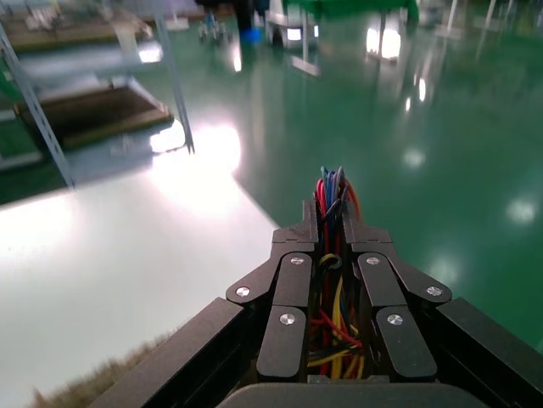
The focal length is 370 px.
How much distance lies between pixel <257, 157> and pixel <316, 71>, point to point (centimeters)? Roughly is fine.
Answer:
156 centimeters.
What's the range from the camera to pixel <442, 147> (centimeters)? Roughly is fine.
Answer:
217 centimeters.
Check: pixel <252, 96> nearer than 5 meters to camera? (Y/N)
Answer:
Y.
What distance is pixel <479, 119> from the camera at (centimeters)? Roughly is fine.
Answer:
243 centimeters.
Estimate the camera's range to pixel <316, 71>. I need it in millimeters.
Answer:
3390 millimeters.
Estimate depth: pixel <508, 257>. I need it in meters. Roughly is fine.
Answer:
1.45 meters.
